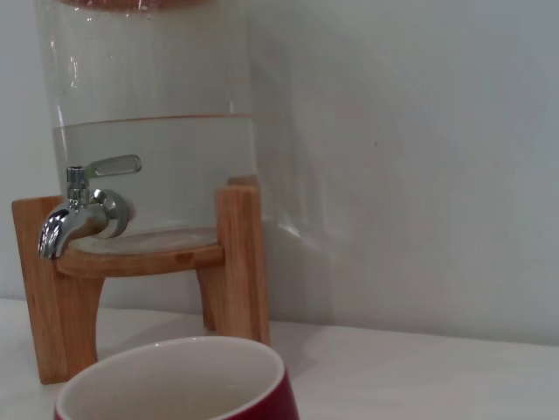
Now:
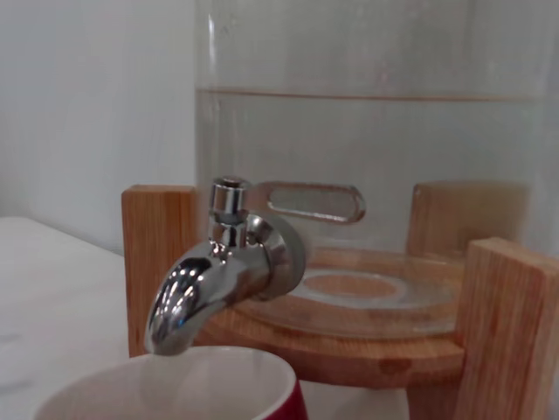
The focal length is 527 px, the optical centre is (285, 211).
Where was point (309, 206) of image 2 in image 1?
[116, 169]
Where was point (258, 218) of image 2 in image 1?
[97, 190]
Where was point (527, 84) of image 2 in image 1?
[244, 108]
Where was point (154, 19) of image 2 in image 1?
[21, 101]
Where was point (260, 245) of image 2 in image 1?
[100, 204]
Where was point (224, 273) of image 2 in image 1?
[77, 216]
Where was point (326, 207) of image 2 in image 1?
[123, 167]
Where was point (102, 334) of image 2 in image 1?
[3, 341]
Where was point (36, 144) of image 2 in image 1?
out of view
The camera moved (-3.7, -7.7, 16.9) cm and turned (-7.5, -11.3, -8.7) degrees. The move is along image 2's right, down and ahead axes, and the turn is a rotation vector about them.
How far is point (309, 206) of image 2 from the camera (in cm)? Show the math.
In image 1: (116, 169)
Lens distortion: small
Without the rotation = (116, 169) rotated by (7.5, 11.3, 8.7) degrees = (236, 85)
Shift in y = 85 - 206 = -121 px
Pixels from centre = 85 - 211 = -126 px
Depth = (focal length * move down - pixels from centre * move ahead) / shift = (527 * (-7.7) - (-126) * 16.9) / (-121) = (-4057.9 - (-2129.4)) / (-121) = -1928.5 / (-121) = 15.9 cm
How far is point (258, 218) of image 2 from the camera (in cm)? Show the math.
In image 1: (97, 190)
Lens distortion: small
Without the rotation = (97, 190) rotated by (7.5, 11.3, 8.7) degrees = (216, 103)
Shift in y = 103 - 218 = -115 px
Pixels from centre = 103 - 211 = -108 px
Depth = (focal length * move down - pixels from centre * move ahead) / shift = (527 * (-7.7) - (-108) * 16.9) / (-115) = (-4057.9 - (-1825.2)) / (-115) = -2232.7 / (-115) = 19.4 cm
